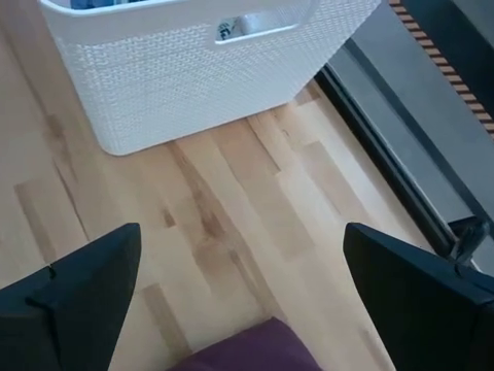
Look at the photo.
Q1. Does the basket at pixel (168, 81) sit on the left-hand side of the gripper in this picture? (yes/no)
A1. yes

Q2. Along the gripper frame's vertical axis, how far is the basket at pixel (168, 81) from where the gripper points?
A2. Move 3.9 cm up.

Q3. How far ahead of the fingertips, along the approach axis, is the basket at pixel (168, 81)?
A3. I'd say 18.2 cm.

